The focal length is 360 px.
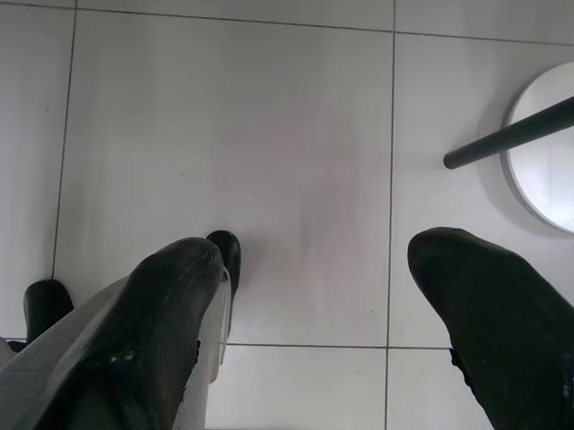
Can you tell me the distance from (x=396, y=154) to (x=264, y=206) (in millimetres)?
255

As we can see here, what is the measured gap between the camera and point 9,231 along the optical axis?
0.61 meters

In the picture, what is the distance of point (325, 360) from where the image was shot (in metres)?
0.63

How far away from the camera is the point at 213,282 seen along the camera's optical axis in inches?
3.88

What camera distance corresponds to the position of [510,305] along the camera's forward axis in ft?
0.22

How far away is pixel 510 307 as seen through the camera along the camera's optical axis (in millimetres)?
66

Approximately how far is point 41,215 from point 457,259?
2.269 feet

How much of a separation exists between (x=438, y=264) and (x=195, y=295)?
6.0 cm

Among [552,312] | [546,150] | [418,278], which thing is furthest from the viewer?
[546,150]

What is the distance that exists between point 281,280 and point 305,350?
0.13 m

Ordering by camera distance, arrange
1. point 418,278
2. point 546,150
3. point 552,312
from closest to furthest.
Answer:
point 552,312 < point 418,278 < point 546,150

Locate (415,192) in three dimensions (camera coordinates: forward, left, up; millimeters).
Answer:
(646, -232, 32)

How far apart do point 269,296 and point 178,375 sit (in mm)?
567

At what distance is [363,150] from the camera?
2.126 ft

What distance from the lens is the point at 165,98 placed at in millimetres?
632

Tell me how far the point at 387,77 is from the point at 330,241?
0.32 m

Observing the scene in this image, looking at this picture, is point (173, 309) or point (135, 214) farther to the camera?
point (135, 214)

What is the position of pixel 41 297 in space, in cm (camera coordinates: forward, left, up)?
(58.7, 39.7, -14.3)

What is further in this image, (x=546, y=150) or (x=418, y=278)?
(x=546, y=150)

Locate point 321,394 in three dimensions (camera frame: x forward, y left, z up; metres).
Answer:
(0.628, -0.062, -0.322)

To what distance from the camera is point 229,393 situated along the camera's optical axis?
61.1cm

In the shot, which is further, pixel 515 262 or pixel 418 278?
pixel 418 278

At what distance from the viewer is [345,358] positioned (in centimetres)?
63.5
